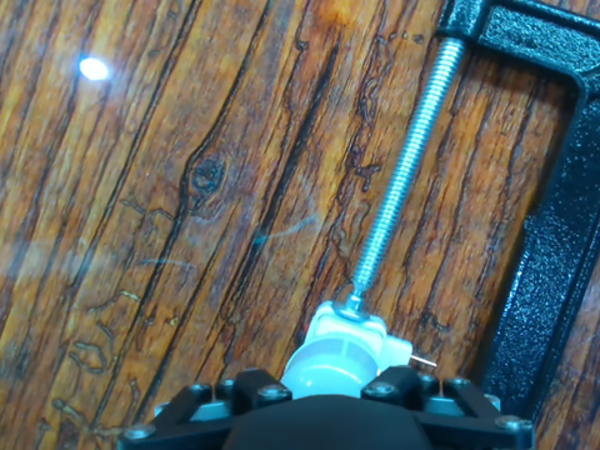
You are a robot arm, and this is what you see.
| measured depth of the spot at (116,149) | 371 millimetres. |
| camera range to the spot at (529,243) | 330 millimetres. |
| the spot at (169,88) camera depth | 365 millimetres. |
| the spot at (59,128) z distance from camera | 375 millimetres. |
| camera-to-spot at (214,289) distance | 367 millimetres. |
